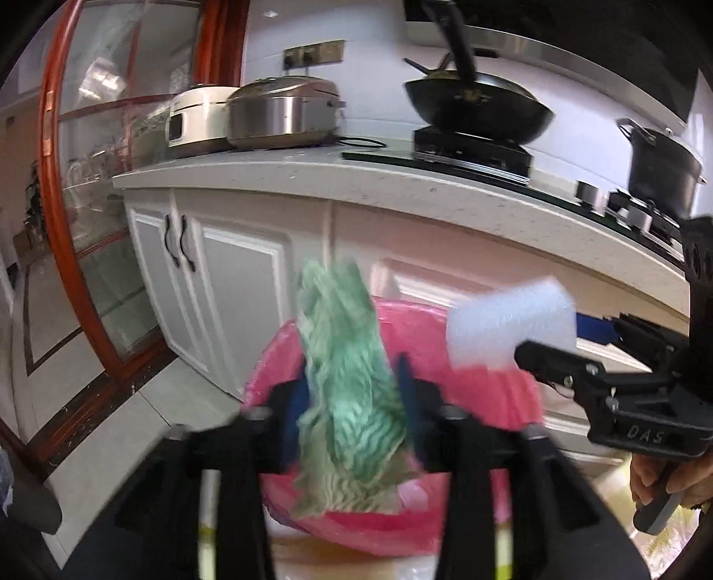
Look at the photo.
Measure how much further back pixel (x=268, y=96) is relative to pixel (x=432, y=236).
Answer:
It's 20.6 cm farther away.
Estimate the real-world distance between pixel (x=268, y=96) and pixel (x=432, y=236).
Answer:
Around 52.0 cm, point to point.
For this image, determine the depth of pixel (x=432, y=283).
Answer:
31.5 cm or so.
What's the distance from my viewpoint to pixel (x=493, y=94)?
Answer:
I'd say 28.7 cm.
